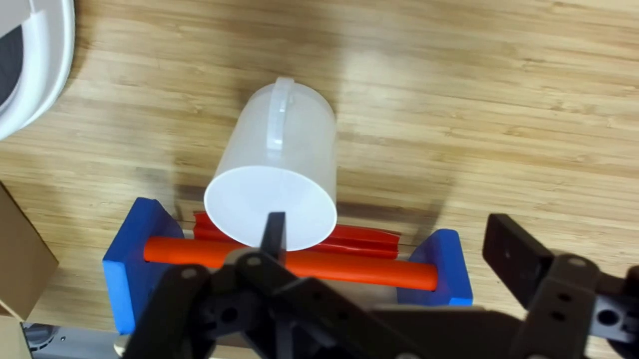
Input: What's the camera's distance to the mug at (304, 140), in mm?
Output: roughly 203 mm
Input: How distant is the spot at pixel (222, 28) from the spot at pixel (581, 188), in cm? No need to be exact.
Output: roughly 29 cm
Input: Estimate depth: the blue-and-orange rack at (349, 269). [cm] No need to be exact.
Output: roughly 27 cm
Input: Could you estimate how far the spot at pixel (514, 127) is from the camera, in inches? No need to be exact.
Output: roughly 10 in
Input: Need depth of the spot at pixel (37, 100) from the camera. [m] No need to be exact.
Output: roughly 0.23 m
